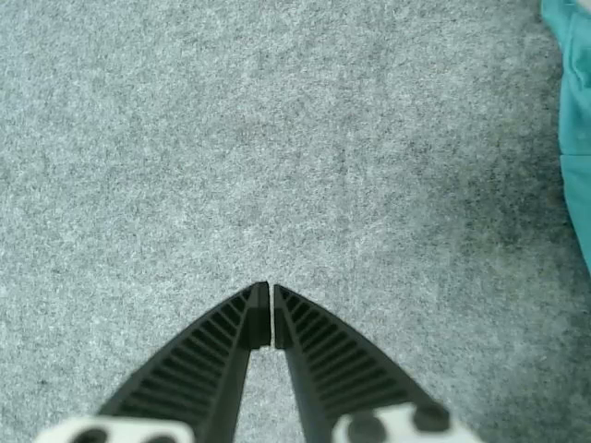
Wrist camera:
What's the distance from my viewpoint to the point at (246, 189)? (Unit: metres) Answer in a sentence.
The range from the camera to the point at (246, 189) is 0.234 metres.
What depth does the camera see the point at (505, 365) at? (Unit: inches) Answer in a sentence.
The distance from the camera to the point at (505, 365) is 8.2 inches.
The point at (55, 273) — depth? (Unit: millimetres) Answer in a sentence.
Looking through the camera, the point at (55, 273) is about 259 millimetres away.
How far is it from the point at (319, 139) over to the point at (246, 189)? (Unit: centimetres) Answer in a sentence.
The distance separating the point at (319, 139) and the point at (246, 189) is roughly 4.9 centimetres.
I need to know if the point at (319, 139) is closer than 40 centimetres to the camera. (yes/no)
yes
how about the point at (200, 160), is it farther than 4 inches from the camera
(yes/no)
yes
